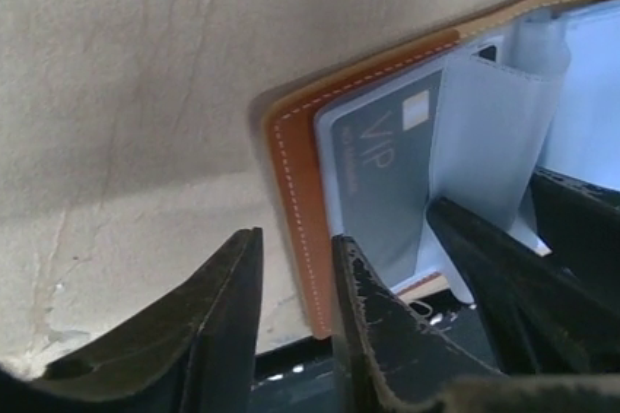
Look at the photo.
How far in front of the end effector tip, along its axis, is the grey VIP card?
around 3.3 centimeters

How much lateral travel brings the tool tip in line with the grey VIP card?
right 2.2 centimeters

